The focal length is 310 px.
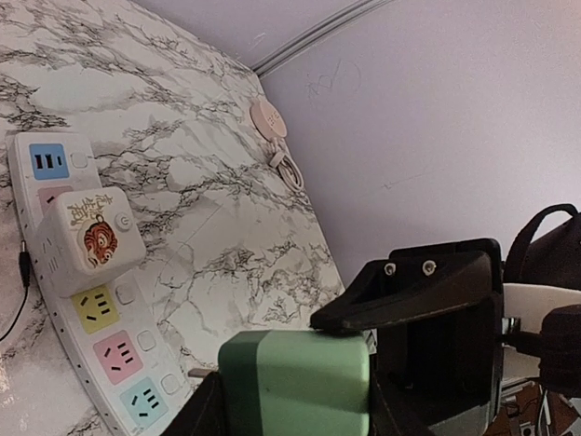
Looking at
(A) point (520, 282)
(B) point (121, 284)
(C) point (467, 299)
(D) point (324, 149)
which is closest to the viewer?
(C) point (467, 299)

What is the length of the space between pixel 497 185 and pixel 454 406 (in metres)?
0.651

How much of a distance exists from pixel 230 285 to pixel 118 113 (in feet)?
0.852

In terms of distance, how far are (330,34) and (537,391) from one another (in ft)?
3.575

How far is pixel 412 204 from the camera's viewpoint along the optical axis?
0.689m

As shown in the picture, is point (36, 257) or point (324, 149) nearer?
point (36, 257)

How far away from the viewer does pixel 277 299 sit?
0.468 metres

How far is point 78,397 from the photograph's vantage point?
0.577 feet

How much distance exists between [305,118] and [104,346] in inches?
28.20

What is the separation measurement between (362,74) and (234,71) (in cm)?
31.7

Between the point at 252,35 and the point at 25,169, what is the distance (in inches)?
26.08

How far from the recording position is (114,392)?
18.0cm

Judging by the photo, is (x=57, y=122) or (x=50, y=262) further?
(x=57, y=122)

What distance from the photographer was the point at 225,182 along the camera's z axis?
47.9 cm

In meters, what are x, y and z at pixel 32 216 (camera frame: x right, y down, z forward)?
(-0.192, -0.002, 0.180)

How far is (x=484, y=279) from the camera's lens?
4.53 inches

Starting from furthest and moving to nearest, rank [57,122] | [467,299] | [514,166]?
1. [514,166]
2. [57,122]
3. [467,299]

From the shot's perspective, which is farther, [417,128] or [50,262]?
[417,128]

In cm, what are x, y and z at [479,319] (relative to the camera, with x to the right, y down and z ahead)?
(8.6, 4.5, 12.0)

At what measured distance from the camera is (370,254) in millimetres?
736

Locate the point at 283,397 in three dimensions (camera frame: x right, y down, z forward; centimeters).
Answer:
(-0.2, 5.1, 8.0)

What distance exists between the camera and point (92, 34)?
1.074 feet

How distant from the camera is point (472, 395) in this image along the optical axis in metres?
0.115
